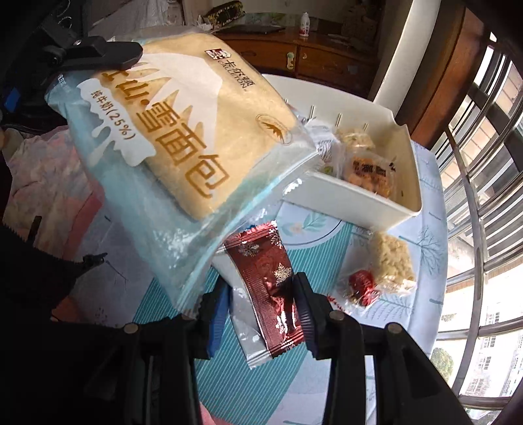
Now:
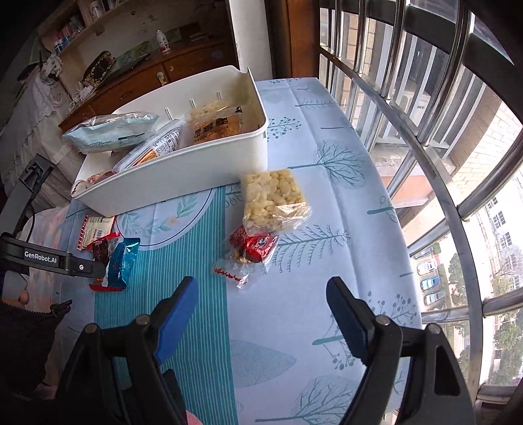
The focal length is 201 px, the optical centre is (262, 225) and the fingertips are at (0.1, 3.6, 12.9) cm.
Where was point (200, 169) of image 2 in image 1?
[354, 206]
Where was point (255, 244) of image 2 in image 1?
[370, 294]
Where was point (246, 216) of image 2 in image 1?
[381, 274]
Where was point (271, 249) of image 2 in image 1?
[374, 301]
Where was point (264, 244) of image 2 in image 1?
[374, 296]
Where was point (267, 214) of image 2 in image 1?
[393, 280]
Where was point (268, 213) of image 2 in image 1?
[394, 279]
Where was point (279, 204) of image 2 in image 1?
[402, 276]
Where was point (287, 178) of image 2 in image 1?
[406, 253]
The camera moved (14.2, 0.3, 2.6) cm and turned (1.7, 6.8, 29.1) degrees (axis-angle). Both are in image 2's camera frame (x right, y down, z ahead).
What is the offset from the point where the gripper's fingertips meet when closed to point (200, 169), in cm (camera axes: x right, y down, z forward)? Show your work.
Match in image 1: (354, 206)
Lens distortion: too large to triangulate
Estimated depth ≈ 22.8 cm
Right of the camera ≈ -7.5 cm
Down from the camera ≈ -6.8 cm
From the fingertips = (right, down, depth) − fingertips = (-7.5, -6.8, 22.8) − (0.1, 3.6, 12.9) = (-7.6, -10.4, 9.9) cm
Between the fingers? no
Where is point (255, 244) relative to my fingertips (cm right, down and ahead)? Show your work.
Match in image 1: (370, 294)
Lens distortion: too large to triangulate
Estimated depth ≈ 20.0 cm
Right of the camera = (x − centre x) × depth / focal length = (255 − 262) × 20.0 / 201 = -0.7 cm
Down from the camera = (y − centre y) × depth / focal length = (244 − 225) × 20.0 / 201 = 1.9 cm
From the fingertips = (right, down, depth) − fingertips = (-0.7, 1.9, 20.0) − (0.1, 3.6, 12.9) = (-0.8, -1.7, 7.1) cm
Between the fingers? no
